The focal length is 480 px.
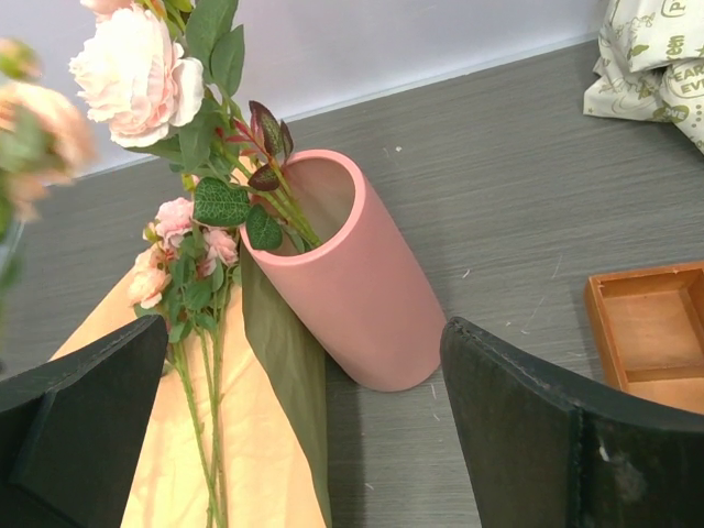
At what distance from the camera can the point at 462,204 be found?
0.589m

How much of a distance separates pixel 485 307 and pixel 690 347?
0.178m

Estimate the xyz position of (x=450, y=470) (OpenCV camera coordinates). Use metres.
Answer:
(0.093, 0.197, 0.459)

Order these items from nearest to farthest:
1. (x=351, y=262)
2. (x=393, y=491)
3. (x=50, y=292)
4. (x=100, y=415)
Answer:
1. (x=100, y=415)
2. (x=351, y=262)
3. (x=393, y=491)
4. (x=50, y=292)

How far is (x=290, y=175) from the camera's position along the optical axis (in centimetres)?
32.6

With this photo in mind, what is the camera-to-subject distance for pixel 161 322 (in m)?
0.143

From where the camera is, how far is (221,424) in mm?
541

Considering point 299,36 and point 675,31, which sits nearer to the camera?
point 675,31

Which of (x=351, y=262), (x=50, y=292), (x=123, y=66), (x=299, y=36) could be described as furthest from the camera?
(x=50, y=292)

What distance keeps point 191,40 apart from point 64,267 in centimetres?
66.3

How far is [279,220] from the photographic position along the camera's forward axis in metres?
0.329

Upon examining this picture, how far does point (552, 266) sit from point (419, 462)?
0.809ft

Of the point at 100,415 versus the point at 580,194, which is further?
the point at 580,194

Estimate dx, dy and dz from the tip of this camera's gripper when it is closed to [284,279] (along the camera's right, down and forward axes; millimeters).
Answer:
(-27, -10, 153)

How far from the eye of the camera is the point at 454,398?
5.45 inches

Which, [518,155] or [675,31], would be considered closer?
[675,31]

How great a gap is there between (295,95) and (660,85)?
46.3cm

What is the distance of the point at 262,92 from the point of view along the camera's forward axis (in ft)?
2.377

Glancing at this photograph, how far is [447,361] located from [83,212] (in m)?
0.834

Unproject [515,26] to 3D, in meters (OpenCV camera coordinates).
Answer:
(0.214, -0.313, 0.650)

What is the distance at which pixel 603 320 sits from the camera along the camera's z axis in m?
0.444

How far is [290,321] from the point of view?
0.394m

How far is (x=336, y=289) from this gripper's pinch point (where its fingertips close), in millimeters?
162

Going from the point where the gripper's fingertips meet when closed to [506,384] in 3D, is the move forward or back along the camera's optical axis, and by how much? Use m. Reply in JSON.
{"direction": "back", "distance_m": 0.044}

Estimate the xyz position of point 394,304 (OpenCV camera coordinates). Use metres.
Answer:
(0.031, 0.030, 0.358)

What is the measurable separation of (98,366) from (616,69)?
62.2cm

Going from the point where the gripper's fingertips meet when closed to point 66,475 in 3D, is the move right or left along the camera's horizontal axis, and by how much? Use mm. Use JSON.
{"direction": "left", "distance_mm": 38}
